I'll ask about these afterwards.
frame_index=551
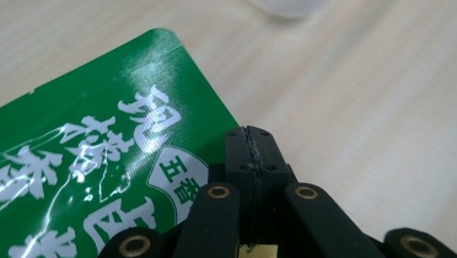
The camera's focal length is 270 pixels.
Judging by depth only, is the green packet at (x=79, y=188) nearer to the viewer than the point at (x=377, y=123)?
Yes
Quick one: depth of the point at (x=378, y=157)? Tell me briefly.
4.8in from the camera.
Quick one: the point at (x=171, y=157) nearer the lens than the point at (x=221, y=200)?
No
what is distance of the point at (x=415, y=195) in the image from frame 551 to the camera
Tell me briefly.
It's about 4.6in away.
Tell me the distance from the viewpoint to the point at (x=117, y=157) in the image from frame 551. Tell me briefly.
The camera is 3.7in from the point at (x=117, y=157) in the image from frame 551.
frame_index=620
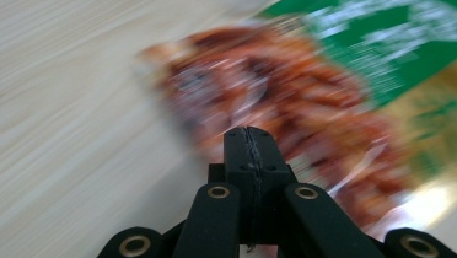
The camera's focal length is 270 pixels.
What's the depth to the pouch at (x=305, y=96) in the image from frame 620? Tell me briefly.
It's about 6.0in away.
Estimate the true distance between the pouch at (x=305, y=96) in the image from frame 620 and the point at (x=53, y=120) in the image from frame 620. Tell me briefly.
About 5.6in.
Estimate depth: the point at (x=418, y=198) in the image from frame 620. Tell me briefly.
The point at (x=418, y=198) in the image from frame 620 sits about 5.5in away.
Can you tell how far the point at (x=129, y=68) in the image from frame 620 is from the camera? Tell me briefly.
The point at (x=129, y=68) in the image from frame 620 sits about 6.5in away.
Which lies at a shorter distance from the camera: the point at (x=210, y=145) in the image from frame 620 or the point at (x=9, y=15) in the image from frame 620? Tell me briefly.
The nearer one is the point at (x=210, y=145) in the image from frame 620.
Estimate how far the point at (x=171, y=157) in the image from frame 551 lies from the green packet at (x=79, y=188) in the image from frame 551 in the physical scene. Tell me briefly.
Roughly 1.3in in a straight line.
